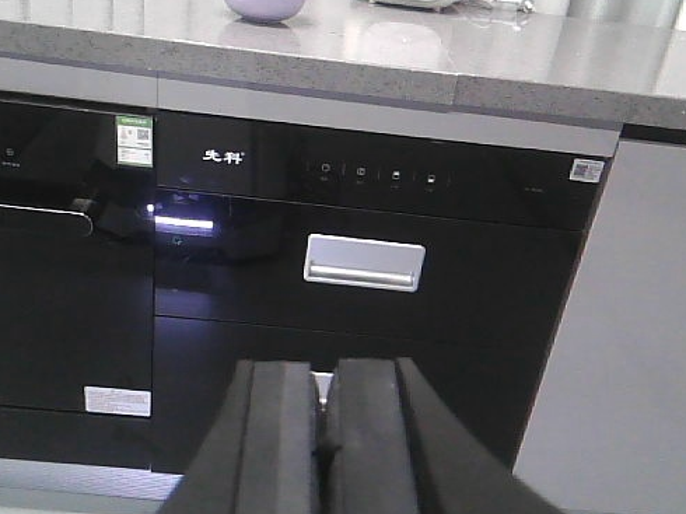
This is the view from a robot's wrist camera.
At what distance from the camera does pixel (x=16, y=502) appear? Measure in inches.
It's about 47.1 in away.

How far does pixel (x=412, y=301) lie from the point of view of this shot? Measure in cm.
Roughly 101.2 cm from the viewpoint.

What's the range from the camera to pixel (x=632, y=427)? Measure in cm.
Looks like 116.0 cm.

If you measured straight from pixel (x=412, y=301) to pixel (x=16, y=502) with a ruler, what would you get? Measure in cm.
Straight line: 76.8 cm.

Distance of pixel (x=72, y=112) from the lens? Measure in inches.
33.5 in, roughly.

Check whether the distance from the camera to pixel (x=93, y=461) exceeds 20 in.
yes

